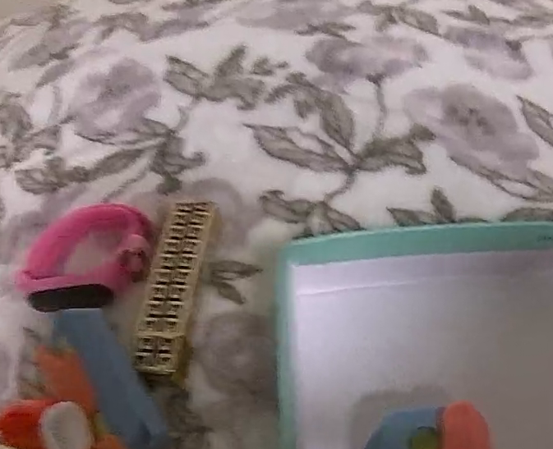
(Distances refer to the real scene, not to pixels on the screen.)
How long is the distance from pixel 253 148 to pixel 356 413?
0.471 feet

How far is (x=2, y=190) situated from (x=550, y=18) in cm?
38.2

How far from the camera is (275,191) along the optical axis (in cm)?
23.8

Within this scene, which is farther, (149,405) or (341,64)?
(341,64)

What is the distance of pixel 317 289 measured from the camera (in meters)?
0.198

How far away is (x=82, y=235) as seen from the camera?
240 millimetres

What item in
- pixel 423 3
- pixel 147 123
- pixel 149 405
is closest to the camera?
pixel 149 405

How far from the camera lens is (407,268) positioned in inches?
7.53

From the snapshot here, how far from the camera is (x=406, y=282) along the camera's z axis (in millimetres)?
196

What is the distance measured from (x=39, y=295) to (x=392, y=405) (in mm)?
160

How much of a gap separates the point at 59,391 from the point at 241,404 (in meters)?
0.073

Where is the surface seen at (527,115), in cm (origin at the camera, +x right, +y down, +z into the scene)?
(13.2, -6.8, 25.3)

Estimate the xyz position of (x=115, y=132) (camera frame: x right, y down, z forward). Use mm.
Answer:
(-95, -58, 286)

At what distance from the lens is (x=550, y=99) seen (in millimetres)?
260

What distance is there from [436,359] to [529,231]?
2.44 inches

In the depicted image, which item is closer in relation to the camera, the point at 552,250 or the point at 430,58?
the point at 552,250

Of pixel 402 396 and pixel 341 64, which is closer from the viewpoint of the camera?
pixel 402 396

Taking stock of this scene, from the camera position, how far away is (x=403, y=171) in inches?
9.26

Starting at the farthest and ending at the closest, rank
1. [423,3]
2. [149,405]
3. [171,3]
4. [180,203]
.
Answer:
1. [171,3]
2. [423,3]
3. [180,203]
4. [149,405]

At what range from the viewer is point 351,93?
0.273 metres

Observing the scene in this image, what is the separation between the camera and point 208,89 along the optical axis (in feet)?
0.959

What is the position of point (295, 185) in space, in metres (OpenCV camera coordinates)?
(0.008, -0.018, 0.238)

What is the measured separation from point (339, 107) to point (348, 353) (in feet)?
0.459
